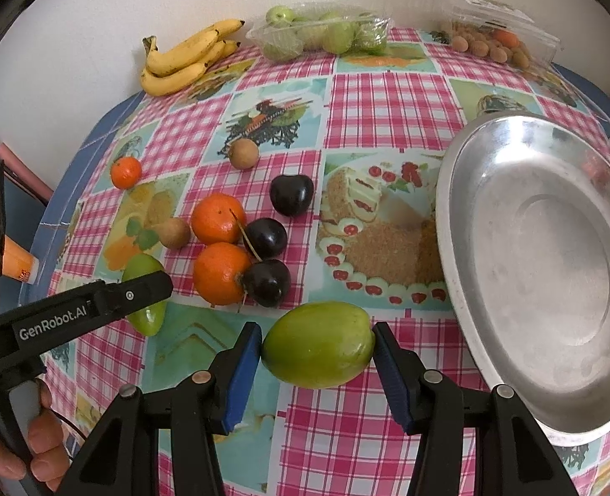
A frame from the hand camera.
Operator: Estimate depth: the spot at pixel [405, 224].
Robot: 14.9 cm from the camera.
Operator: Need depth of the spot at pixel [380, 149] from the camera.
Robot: Roughly 17.6 cm.
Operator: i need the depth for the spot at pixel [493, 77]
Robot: Estimated at 18.5 cm.
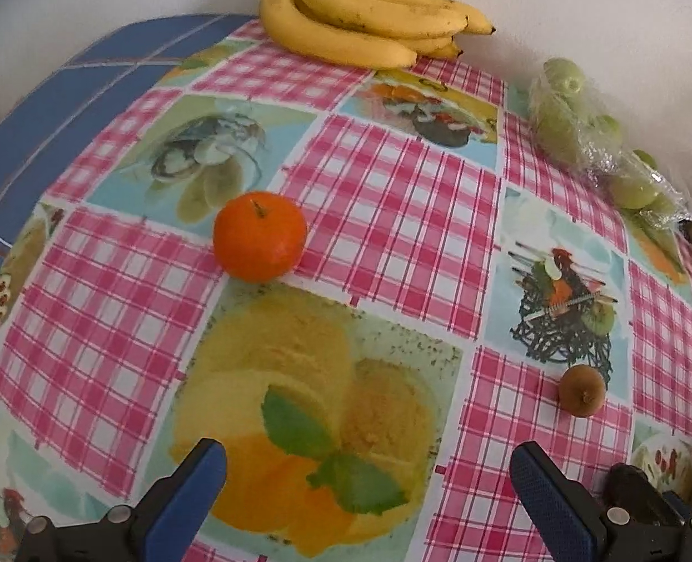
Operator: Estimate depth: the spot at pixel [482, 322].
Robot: 15.5 cm from the camera.
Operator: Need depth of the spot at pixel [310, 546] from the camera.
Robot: Roughly 10.0 cm.
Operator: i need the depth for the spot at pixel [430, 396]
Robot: Estimated at 13.5 cm.
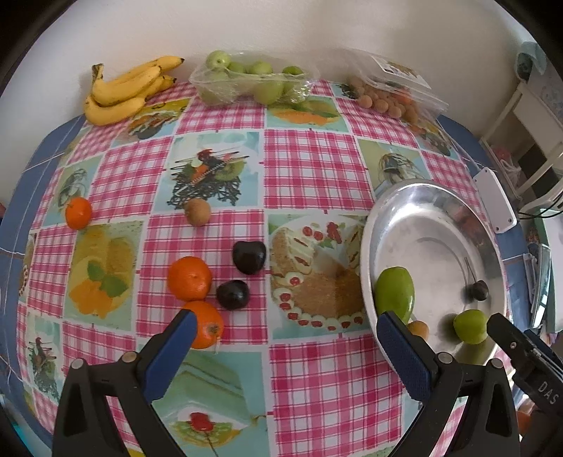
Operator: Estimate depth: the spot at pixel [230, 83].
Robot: 21.7 cm from the camera.
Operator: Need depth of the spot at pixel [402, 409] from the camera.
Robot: Roughly 14.0 cm.
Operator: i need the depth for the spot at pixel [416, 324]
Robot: Estimated at 15.9 cm.
